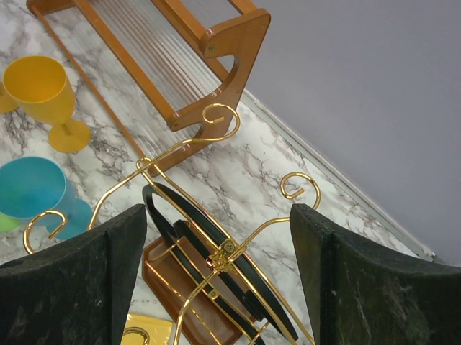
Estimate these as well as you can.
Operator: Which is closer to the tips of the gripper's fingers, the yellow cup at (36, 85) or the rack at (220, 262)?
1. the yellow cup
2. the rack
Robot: 2. the rack
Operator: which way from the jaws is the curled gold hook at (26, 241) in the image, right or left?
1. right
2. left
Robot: 2. left
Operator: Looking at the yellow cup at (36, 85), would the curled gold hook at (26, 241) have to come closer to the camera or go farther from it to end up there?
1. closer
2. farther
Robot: 2. farther
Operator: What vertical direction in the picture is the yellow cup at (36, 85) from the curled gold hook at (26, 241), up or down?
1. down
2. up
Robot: 2. up
